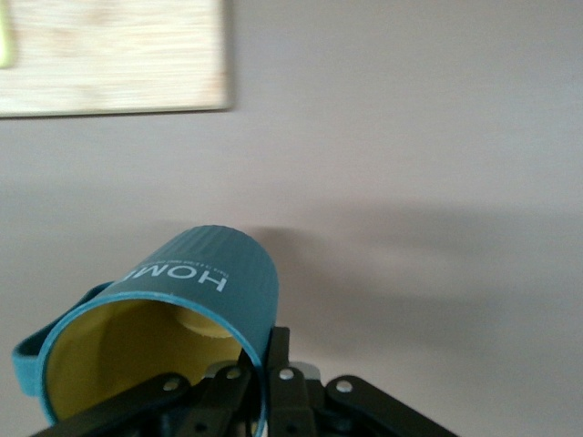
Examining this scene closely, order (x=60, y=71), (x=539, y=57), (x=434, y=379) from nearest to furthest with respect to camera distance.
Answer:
(x=539, y=57)
(x=60, y=71)
(x=434, y=379)

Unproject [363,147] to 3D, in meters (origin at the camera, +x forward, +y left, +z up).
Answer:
(0.256, -0.051, 0.053)

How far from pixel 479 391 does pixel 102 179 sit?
34.4 centimetres

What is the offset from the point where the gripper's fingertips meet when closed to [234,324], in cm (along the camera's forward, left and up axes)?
(-4.5, 0.9, 2.4)

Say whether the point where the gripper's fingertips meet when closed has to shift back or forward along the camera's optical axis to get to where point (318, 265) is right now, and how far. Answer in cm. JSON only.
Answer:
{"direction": "forward", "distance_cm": 11.0}

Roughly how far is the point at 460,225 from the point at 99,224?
280 mm

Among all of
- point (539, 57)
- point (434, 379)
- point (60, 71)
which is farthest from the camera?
point (434, 379)

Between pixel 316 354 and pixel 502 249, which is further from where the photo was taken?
pixel 316 354

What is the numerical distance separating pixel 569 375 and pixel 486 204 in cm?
15.2

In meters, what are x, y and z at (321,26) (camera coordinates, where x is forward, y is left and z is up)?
(0.244, -0.019, 0.134)

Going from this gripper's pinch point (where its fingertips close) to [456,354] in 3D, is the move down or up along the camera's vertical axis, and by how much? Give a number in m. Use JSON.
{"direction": "down", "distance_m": 0.047}

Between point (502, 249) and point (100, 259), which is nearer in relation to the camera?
point (502, 249)

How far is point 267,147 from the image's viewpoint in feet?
0.86

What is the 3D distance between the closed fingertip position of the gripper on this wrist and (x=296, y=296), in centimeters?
11.6

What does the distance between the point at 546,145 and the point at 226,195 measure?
232mm

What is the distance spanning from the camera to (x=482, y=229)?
0.26 meters

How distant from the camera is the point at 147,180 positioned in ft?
0.90

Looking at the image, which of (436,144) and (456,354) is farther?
(456,354)

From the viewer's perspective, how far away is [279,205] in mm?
268

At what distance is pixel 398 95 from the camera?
9.74 inches

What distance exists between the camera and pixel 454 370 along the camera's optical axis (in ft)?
0.92

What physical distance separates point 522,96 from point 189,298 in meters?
0.25

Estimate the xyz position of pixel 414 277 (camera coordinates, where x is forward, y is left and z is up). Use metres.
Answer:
(0.269, -0.092, -0.044)

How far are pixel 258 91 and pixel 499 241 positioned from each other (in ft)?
0.69

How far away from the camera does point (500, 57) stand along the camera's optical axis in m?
0.24

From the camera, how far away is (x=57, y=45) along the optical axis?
251mm

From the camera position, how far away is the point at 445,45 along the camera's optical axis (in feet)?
0.78
